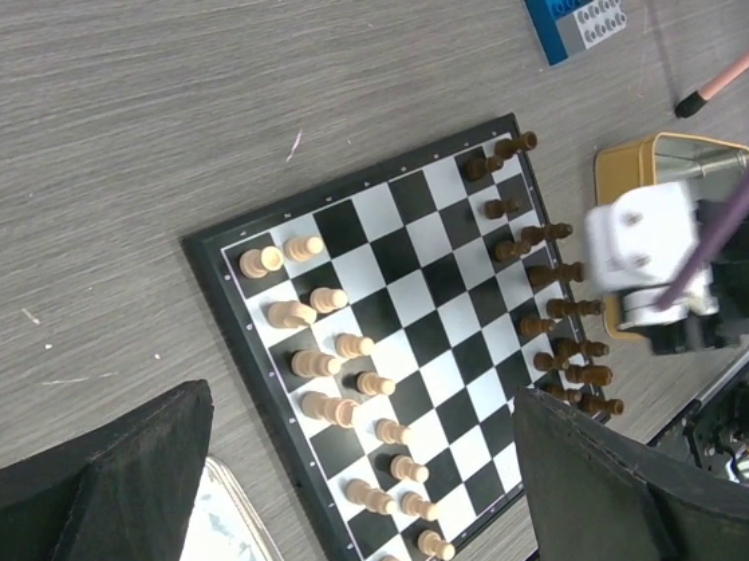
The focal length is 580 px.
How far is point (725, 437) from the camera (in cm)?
63.6
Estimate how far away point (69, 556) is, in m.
0.079
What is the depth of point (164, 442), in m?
0.115
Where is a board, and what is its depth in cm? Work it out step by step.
Location: (442, 300)
Opposite edges: (347, 177), (485, 523)
Size in pixels = sqrt((485 - 347)^2 + (523 - 177)^2) = 373 px
Physical size ≈ 27.6 cm
Depth = focal length * physical size / size in pixels = 580 * 27.6 / 373 = 42.9 cm
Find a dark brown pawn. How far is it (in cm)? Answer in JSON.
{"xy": [477, 166], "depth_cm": 42.9}
